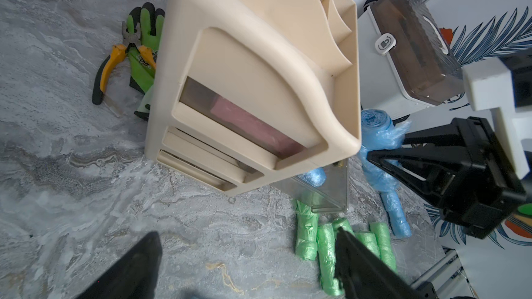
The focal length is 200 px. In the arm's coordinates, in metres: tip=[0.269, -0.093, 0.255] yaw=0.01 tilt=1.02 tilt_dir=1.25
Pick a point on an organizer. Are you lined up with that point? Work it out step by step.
Organizer: pixel (255, 114)
Spot straight below the gripper: (168, 240)
Gap right in the image ≈ 0.019 m
Gap up in the image ≈ 0.084 m
Image right, in the arm's axes = (cos(yaw), sin(yaw)) = (cos(0.01), sin(0.01)) = (1.000, 0.010)
Image up, in the arm's axes = (-sin(yaw), cos(yaw)) = (-0.010, 1.000)
Move = gap right · image right + gap up · image up = 0.019 · (1.000, 0.010) + 0.084 · (-0.010, 1.000) = (0.018, 0.084) m
Goal = tip + move = (0.269, -0.093) + (0.018, 0.084) = (0.287, -0.009) m
Distance to move = √(0.018² + 0.084²) = 0.086 m
Lined up (within 0.02 m)? 0.086 ≥ 0.02, so no
